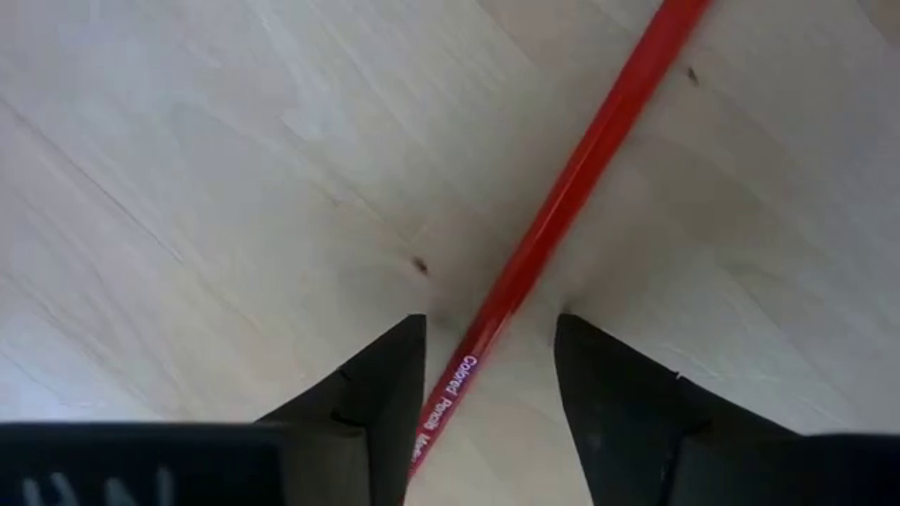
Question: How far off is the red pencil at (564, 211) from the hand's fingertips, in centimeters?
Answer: 3.4 cm

